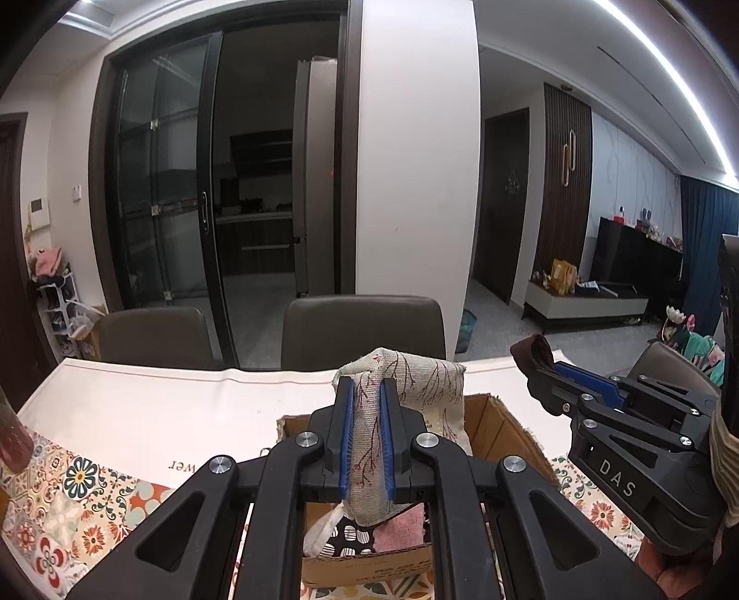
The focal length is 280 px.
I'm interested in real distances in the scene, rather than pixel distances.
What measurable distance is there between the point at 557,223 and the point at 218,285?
2.720 meters

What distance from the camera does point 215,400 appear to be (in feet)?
1.511

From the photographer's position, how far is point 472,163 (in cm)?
115.0

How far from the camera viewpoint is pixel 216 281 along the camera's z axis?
4.430 feet

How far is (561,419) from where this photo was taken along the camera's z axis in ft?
1.369

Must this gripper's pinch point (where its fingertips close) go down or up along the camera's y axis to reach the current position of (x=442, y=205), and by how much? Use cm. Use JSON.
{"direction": "up", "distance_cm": 54.6}

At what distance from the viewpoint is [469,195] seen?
122.0cm

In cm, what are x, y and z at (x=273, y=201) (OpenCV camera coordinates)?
(-113.1, -136.9, 314.9)

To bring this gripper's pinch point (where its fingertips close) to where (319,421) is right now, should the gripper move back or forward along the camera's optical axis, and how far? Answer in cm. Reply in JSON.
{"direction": "back", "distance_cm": 3.8}

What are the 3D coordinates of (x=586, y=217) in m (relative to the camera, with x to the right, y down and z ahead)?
(2.161, -0.952, 2.049)

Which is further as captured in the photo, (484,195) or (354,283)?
(484,195)

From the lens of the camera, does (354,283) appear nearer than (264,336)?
Yes

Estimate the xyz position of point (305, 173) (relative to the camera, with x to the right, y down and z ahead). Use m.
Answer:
(-0.311, -0.726, 1.316)

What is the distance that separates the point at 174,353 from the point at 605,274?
11.317ft

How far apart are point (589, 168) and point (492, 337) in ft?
6.445

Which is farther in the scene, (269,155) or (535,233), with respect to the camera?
(269,155)

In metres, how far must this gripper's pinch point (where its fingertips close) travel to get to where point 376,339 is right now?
0.500

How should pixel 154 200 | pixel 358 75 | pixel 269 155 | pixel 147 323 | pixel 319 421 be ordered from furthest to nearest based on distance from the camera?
1. pixel 269 155
2. pixel 154 200
3. pixel 358 75
4. pixel 147 323
5. pixel 319 421

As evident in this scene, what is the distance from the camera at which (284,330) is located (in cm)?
61.4

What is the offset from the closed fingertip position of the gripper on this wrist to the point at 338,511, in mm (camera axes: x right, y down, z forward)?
(-27, 155, 94)

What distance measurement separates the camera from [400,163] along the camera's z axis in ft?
3.712

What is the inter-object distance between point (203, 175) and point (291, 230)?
194.8 cm

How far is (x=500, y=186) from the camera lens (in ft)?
8.956

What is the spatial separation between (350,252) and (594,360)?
2108mm

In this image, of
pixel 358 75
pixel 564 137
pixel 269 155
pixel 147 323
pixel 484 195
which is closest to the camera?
pixel 147 323

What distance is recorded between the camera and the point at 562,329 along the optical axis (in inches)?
84.93

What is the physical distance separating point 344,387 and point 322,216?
1391 mm
